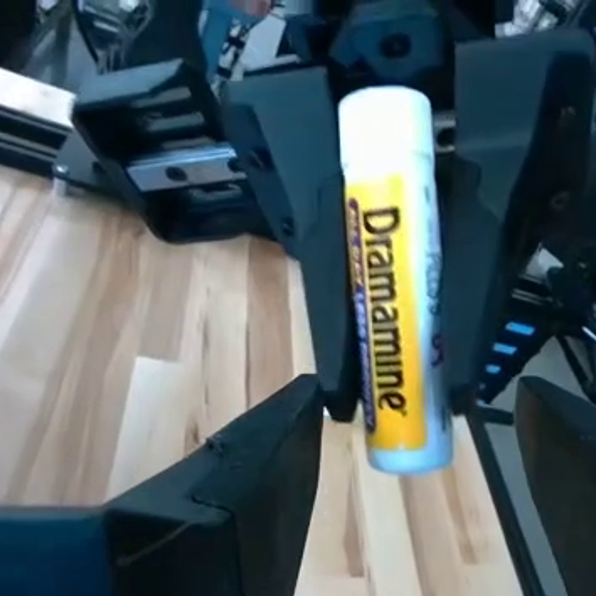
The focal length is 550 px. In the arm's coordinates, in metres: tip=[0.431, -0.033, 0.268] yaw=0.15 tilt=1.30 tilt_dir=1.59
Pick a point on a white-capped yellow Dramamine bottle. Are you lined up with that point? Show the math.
White-capped yellow Dramamine bottle: pixel (389, 276)
Going straight down, the gripper lands at: (431, 402)
Offset right in the image ≈ -0.016 m
Offset up in the image ≈ 0.013 m
Image right, in the arm's axes = (cos(yaw), sin(yaw)) = (cos(0.15), sin(0.15)) = (0.989, 0.149)
Image up, in the arm's axes = (-sin(yaw), cos(yaw)) = (-0.149, 0.989)
Move = offset right * image right + offset up * image up = -0.016 * (0.989, 0.149) + 0.013 * (-0.149, 0.989) = (-0.018, 0.010) m
New position = tip + move = (0.431, -0.033) + (-0.018, 0.010) = (0.413, -0.023) m
Length of the move = sqrt((-0.018)^2 + 0.010^2) = 0.021 m
Lined up (within 0.02 m)? 0.021 >= 0.02, so no
